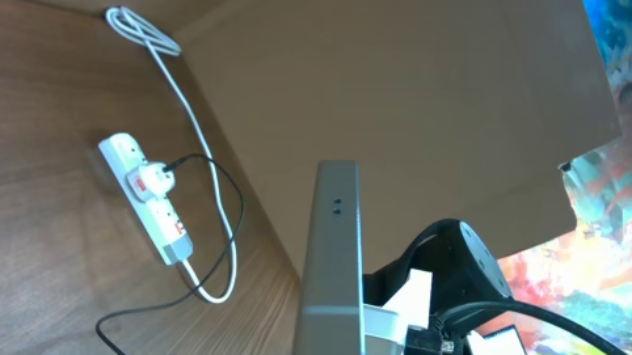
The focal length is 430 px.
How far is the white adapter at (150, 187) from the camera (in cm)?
62.5
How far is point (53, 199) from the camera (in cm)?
49.4
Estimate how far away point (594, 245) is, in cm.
244.7
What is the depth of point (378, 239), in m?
1.02
